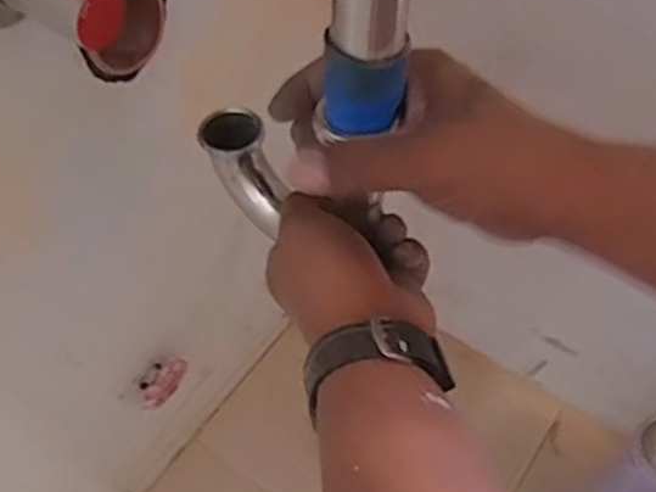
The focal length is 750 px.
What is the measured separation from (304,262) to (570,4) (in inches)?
11.50

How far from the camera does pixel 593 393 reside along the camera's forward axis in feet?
2.523

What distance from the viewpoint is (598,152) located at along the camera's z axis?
0.330 metres

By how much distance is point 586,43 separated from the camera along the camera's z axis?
0.535m

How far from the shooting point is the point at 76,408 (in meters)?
0.559

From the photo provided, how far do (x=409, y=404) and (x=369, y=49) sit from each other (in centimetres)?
14.7

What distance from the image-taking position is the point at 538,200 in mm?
325

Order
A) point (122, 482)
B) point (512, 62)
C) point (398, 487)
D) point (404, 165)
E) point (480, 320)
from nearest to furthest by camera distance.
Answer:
point (398, 487), point (404, 165), point (512, 62), point (122, 482), point (480, 320)

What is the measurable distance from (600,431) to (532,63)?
0.417 m

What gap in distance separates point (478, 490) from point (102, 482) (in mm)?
478

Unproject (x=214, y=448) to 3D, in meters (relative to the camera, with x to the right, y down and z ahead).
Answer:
(-0.119, 0.212, 0.780)

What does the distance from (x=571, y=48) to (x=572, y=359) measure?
34.0cm

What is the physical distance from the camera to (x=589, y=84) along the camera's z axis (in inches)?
21.69

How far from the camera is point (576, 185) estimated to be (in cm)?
32.2

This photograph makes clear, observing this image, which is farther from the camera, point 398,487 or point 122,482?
point 122,482

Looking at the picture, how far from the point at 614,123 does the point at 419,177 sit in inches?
11.73

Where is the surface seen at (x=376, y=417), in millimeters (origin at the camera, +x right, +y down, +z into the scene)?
(19, 68, 304)

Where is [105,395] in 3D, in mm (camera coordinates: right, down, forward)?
(-180, 121, 596)

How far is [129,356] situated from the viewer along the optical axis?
0.607 m

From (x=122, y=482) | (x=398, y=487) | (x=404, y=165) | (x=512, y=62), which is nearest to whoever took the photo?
(x=398, y=487)

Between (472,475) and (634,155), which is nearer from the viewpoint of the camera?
(472,475)

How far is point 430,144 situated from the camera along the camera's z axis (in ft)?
1.044
